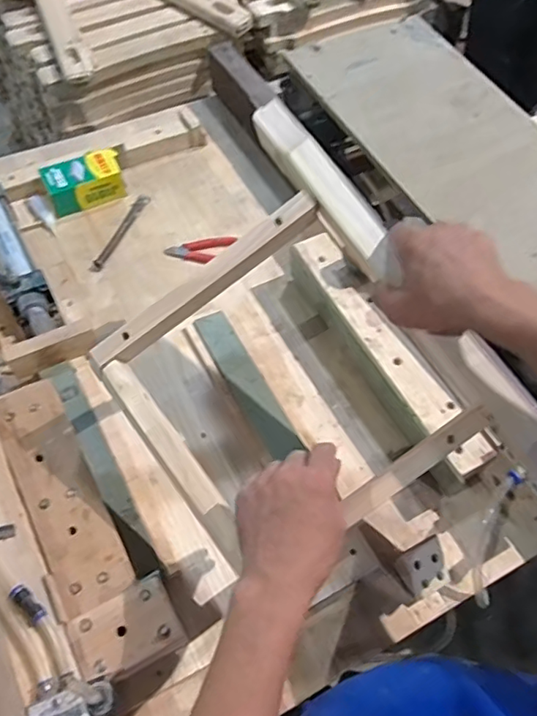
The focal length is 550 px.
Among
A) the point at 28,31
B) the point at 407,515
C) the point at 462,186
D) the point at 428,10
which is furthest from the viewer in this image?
the point at 428,10

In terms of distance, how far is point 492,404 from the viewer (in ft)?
1.699

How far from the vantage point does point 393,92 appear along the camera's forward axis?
896 millimetres

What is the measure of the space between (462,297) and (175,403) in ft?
1.352

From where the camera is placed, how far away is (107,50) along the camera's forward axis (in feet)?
4.101

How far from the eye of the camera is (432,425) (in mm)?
679

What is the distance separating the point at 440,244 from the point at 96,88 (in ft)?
3.526

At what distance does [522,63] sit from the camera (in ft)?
5.257

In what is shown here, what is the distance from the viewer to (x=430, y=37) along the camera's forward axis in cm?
100.5

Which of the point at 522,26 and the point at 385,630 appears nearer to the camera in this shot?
the point at 385,630

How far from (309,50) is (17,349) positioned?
27.32 inches

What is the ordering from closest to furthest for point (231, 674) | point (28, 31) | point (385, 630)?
point (231, 674), point (385, 630), point (28, 31)

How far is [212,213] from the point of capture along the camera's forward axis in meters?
0.937

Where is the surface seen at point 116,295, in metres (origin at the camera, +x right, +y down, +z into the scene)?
(-0.232, -0.094, 0.846)

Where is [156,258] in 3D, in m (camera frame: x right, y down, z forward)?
(-0.179, -0.156, 0.888)

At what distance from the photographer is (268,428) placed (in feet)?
2.357

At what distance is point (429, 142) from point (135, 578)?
0.725 metres

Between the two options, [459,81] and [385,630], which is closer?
[385,630]

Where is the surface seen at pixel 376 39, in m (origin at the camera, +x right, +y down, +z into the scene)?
(0.186, -0.546, 0.996)

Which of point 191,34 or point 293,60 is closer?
point 293,60

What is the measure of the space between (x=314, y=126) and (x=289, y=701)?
84.0 centimetres

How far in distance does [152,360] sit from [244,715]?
512 millimetres

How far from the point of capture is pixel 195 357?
77.4 cm
